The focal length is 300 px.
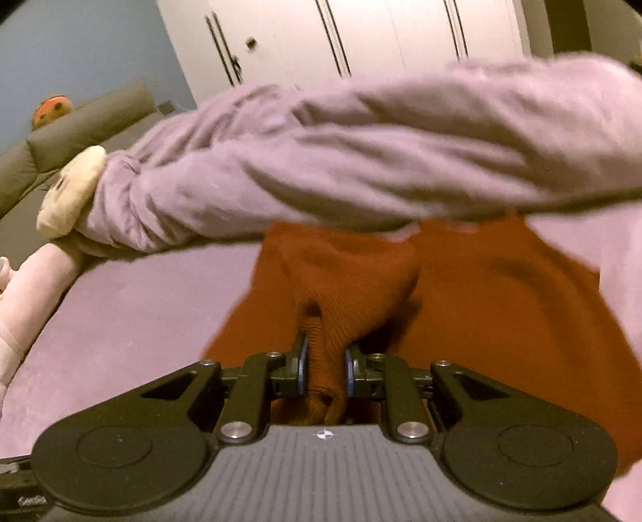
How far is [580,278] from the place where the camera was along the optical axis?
0.172 meters

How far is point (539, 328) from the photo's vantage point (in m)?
0.164

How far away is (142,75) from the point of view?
1.433m

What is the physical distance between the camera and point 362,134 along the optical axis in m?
0.328

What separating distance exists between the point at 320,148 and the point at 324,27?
1.832m

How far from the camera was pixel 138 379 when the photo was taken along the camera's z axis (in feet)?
0.883

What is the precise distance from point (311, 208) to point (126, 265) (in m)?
0.422

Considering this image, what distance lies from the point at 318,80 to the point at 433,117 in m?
1.859

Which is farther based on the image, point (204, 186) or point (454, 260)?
point (204, 186)

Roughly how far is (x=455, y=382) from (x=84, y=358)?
1.575ft

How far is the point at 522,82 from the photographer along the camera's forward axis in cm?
23.4

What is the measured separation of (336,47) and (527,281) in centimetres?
201.9

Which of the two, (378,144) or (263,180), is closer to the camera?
(378,144)

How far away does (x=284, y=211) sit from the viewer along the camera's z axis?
1.201 feet

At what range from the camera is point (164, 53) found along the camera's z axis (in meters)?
1.581

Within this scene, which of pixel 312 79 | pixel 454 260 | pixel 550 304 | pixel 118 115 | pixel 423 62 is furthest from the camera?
pixel 312 79

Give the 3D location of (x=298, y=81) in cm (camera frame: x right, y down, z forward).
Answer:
(-19.5, -132.6, 177.8)

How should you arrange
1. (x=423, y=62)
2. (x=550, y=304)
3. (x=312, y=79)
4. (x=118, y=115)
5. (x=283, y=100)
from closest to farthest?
(x=550, y=304) → (x=283, y=100) → (x=118, y=115) → (x=423, y=62) → (x=312, y=79)

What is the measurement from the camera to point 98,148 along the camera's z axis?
0.532 metres

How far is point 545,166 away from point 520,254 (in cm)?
12.0

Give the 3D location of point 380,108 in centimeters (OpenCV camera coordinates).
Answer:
(6.7, -20.3, 32.8)

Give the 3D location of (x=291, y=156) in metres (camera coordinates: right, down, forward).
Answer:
(-0.045, -0.147, 0.361)

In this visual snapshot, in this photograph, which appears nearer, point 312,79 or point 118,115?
point 118,115
